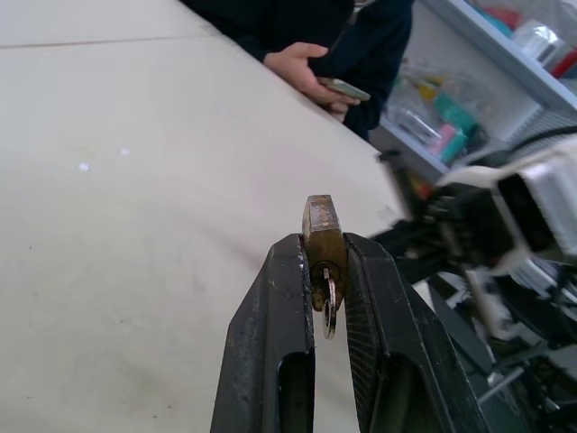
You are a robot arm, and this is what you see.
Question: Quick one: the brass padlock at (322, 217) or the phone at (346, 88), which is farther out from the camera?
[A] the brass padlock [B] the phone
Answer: B

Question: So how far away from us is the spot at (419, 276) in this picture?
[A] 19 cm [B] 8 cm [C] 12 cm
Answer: A

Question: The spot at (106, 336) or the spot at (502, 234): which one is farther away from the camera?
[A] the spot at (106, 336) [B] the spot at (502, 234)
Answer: B

